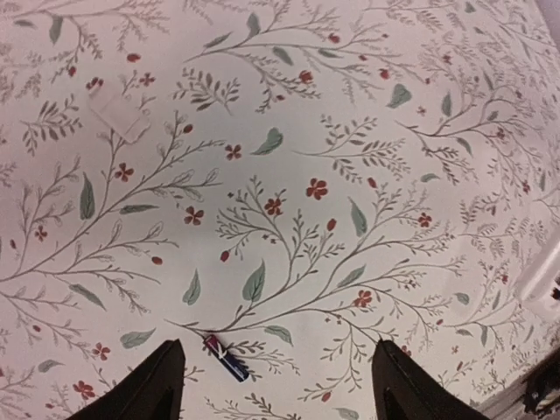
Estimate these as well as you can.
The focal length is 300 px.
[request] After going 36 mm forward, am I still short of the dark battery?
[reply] Yep.
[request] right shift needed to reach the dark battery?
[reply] Nope.
